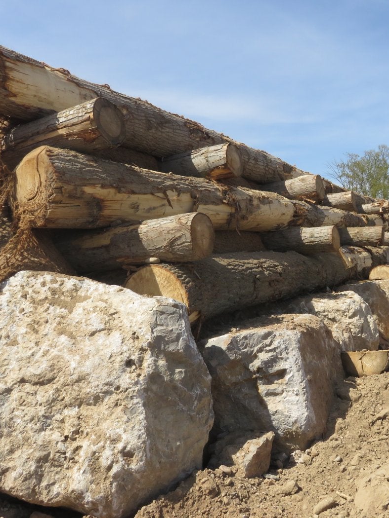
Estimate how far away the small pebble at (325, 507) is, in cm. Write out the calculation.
Opposite edges: (312, 512), (336, 500)
True size ≈ 14.8 cm
Size in the image = √((336 − 312)² + (512 − 500)²) = 27 px
Focal length ≈ 470 px
Depth = focal length × true size ÷ size in the image = 470 × 14.8 ÷ 27 = 257.6 cm
